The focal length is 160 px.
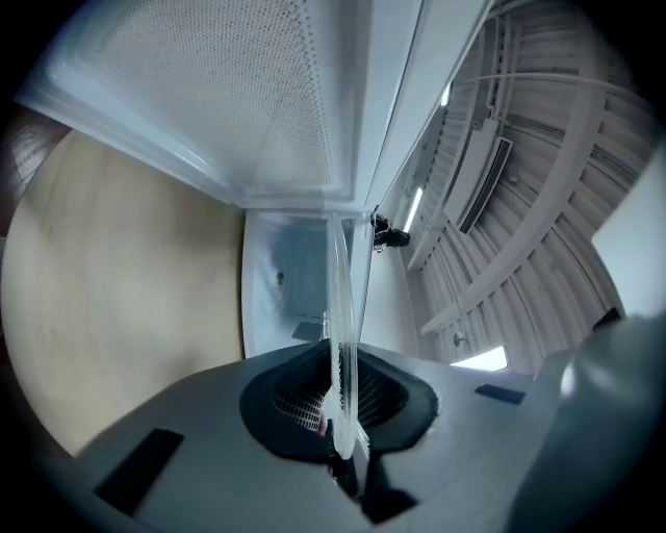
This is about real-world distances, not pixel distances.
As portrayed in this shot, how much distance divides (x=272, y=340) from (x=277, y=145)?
37.6cm

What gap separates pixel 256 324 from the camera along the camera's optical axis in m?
0.297

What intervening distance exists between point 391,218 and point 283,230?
456.9cm

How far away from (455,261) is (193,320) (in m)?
3.275

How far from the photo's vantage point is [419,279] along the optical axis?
358.0 cm

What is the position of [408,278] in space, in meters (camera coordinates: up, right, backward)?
(-0.300, 1.835, -3.624)

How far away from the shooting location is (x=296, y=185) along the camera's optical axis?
0.602 ft

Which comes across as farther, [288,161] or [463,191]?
[463,191]

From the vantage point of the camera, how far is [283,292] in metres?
0.437

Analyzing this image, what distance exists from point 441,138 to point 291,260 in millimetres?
4257

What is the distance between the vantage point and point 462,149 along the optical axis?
167.5 cm

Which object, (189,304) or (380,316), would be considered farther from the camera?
(380,316)

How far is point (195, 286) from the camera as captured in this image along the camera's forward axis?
0.188 meters

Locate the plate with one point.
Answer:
[342,313]

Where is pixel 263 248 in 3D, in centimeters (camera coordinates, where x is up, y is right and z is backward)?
(3.7, -14.3, -30.7)

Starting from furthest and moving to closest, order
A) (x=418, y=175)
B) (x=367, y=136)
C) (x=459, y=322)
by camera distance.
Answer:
1. (x=418, y=175)
2. (x=459, y=322)
3. (x=367, y=136)

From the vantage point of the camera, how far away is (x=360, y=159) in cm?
11.1

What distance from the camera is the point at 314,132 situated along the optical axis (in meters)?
0.092
